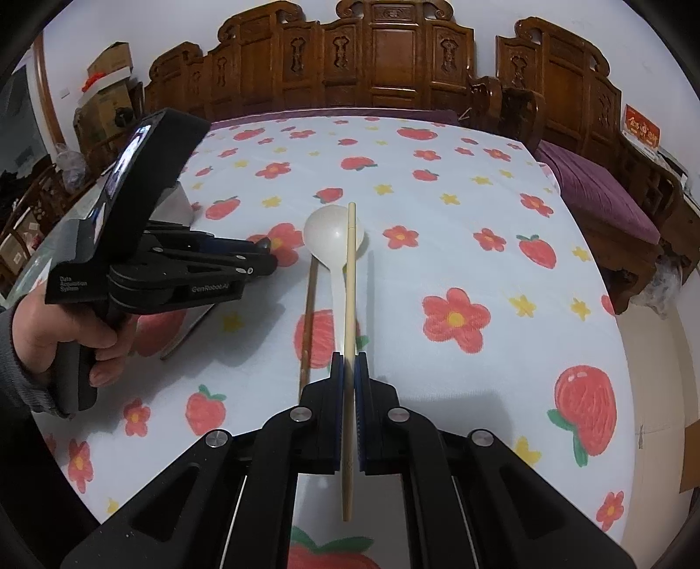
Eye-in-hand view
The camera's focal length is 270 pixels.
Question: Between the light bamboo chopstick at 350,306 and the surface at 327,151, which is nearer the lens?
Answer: light bamboo chopstick at 350,306

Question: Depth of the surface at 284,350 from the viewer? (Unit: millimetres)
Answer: 186

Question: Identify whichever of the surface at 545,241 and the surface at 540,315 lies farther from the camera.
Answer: surface at 545,241

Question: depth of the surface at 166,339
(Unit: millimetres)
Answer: 195

